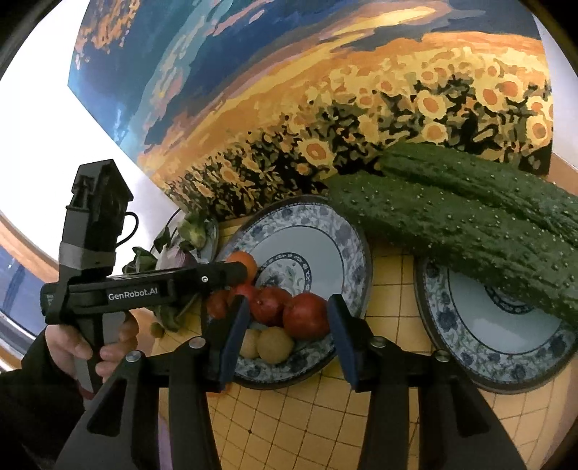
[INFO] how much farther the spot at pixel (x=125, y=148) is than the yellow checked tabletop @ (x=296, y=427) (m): 0.136
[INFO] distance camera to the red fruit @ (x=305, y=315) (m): 0.127
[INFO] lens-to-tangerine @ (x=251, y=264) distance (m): 0.197
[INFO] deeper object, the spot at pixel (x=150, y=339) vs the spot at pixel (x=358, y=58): spot at pixel (x=150, y=339)
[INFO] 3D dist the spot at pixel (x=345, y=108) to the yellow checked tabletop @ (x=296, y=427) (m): 0.229
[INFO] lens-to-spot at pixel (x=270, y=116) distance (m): 0.162
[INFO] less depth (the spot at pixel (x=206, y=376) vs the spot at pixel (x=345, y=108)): spot at pixel (x=206, y=376)
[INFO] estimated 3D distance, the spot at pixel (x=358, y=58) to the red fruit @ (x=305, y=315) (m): 0.166
